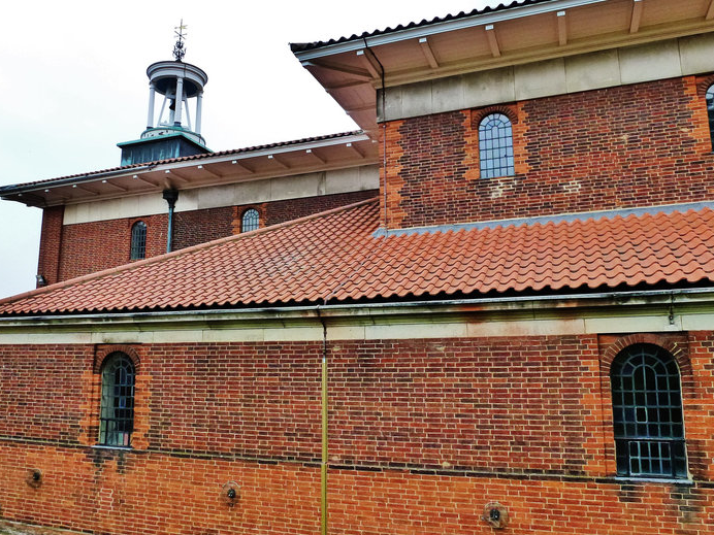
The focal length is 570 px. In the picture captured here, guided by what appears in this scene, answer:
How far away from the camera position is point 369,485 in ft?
24.7

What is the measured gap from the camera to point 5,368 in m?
9.80

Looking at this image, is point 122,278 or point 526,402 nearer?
point 526,402

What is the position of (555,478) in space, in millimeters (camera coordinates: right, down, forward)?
(2365, 2522, 6812)

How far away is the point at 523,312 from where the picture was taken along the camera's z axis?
7.13 meters

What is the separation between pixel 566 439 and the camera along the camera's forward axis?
684 centimetres

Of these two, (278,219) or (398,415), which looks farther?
(278,219)

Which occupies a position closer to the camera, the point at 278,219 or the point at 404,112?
the point at 404,112

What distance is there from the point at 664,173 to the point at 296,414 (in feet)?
21.8

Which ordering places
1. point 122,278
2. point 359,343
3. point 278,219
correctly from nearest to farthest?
1. point 359,343
2. point 122,278
3. point 278,219

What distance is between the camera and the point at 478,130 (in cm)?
999

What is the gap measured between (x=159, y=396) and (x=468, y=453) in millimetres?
4801

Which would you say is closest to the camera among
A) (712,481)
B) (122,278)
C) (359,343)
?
(712,481)

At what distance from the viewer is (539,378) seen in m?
7.04

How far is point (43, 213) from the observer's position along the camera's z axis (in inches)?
678

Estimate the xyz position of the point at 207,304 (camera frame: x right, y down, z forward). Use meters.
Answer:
(-2.24, 0.56, 8.45)

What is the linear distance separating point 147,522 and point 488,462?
5210 mm

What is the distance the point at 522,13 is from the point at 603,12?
3.98 feet

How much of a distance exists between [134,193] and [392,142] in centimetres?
902

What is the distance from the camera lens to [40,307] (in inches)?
377

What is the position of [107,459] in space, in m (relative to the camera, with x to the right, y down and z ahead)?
(-3.98, 3.06, 8.92)

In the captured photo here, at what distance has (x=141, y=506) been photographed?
337 inches

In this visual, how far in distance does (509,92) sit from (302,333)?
5.47 m
